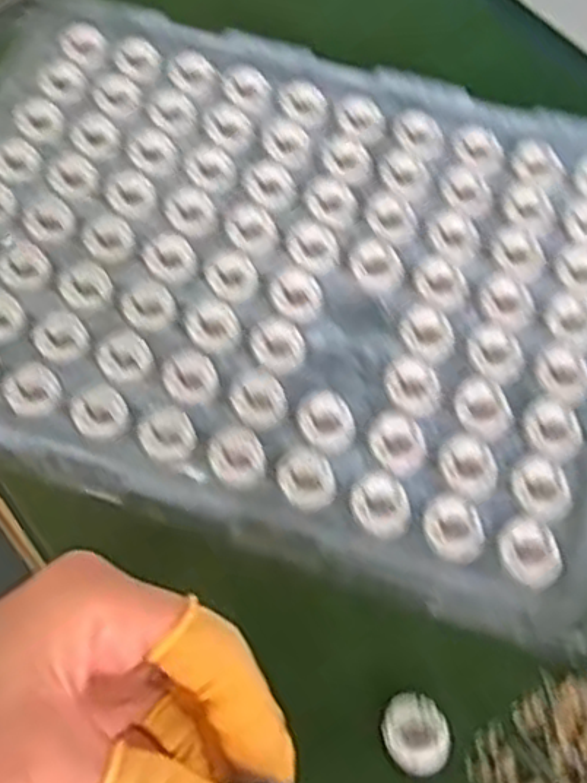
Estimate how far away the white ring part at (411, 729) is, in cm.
33.9
